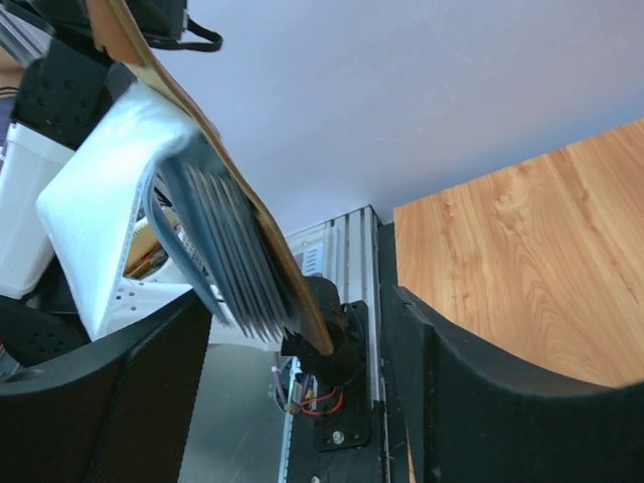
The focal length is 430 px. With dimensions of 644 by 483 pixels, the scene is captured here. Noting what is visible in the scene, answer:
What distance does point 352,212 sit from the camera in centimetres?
77.3

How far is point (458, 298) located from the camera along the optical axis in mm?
542

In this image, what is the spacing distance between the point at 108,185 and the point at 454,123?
610 mm

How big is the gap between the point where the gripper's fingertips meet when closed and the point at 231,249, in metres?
0.037

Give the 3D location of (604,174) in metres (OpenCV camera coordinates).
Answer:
(0.362, -0.086, 0.553)

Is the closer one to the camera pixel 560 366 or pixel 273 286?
pixel 273 286

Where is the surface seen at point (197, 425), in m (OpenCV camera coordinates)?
(-0.180, 0.266, 0.624)

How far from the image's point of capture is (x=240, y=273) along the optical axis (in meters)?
0.125

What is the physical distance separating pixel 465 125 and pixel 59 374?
65.6 cm

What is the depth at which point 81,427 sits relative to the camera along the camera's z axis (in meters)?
0.067

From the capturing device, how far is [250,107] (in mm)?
647

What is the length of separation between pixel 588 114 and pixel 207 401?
0.694 meters

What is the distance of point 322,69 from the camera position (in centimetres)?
60.3

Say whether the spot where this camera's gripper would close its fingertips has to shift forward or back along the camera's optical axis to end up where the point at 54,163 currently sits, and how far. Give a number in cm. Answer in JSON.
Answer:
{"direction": "forward", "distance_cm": 15.8}

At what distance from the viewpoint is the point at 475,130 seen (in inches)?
25.46

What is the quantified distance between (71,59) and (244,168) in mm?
456

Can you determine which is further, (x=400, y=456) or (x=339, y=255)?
(x=339, y=255)

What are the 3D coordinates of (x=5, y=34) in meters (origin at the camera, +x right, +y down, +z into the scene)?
(-0.424, -0.277, 0.569)

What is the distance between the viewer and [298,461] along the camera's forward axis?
1.639ft

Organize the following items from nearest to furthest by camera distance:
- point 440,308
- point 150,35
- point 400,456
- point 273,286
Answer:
point 273,286 → point 150,35 → point 400,456 → point 440,308

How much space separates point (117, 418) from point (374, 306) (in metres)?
0.544

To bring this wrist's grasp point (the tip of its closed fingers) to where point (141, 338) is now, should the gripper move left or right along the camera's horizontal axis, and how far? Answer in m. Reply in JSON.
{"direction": "left", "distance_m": 0.032}

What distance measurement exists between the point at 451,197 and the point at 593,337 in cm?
30.1

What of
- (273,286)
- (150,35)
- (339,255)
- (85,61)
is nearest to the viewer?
(273,286)

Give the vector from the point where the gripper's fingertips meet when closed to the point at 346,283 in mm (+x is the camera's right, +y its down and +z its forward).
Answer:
(45, 45, 516)

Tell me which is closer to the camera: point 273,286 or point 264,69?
point 273,286

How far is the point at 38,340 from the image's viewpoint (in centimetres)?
39.7
